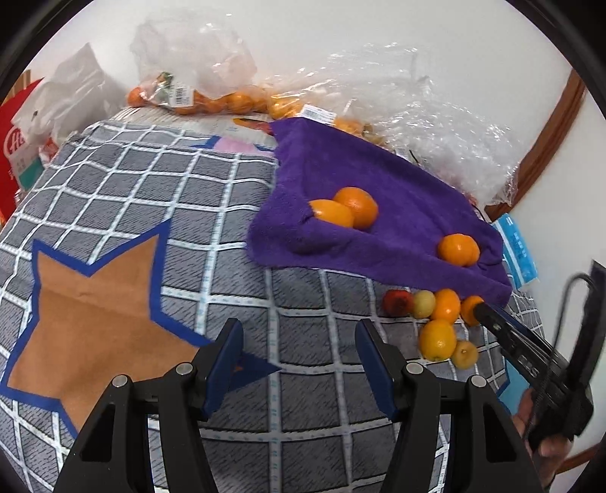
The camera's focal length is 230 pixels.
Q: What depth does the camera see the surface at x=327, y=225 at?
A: 14.9 centimetres
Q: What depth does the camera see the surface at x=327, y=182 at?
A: 23.9 centimetres
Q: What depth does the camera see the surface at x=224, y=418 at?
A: 9.2 centimetres
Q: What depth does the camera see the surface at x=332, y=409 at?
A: 11.3 centimetres
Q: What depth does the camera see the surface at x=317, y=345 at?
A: 13.6 centimetres
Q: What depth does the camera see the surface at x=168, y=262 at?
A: 13.3 centimetres
